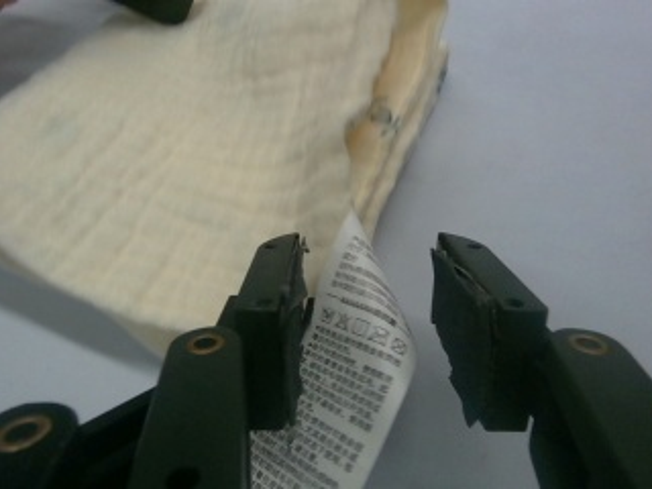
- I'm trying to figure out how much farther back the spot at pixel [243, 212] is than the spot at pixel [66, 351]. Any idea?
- 29 mm.
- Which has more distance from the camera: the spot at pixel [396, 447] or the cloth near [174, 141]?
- The cloth near [174, 141].
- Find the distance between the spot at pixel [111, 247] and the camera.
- 161 mm.
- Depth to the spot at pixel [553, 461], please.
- 62 mm.
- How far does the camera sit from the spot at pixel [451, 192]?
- 151 mm.
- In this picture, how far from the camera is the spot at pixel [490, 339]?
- 71 mm.
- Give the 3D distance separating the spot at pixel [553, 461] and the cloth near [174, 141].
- 171 mm.
